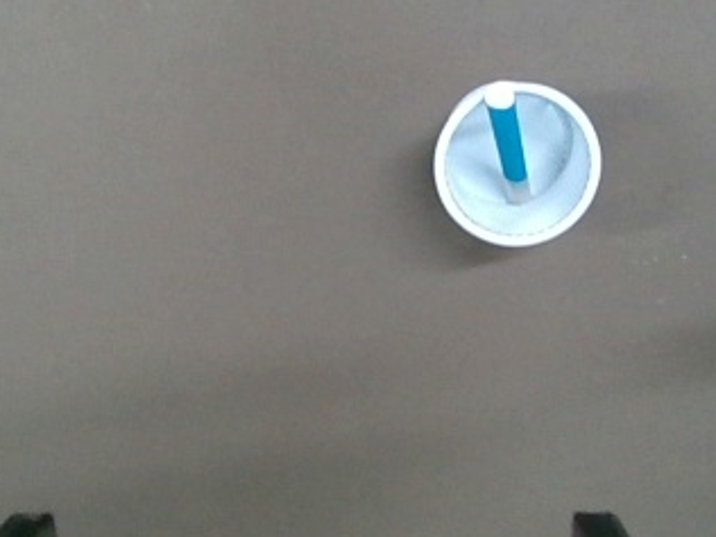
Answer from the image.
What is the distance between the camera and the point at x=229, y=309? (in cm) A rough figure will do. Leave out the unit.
61
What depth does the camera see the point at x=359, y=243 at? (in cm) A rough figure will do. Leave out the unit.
60
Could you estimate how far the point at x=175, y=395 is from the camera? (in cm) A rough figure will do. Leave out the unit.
63
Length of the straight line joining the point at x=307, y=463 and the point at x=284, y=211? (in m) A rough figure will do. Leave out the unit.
0.18
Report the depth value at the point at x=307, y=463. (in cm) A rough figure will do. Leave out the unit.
64
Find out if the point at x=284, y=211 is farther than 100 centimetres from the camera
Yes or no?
no
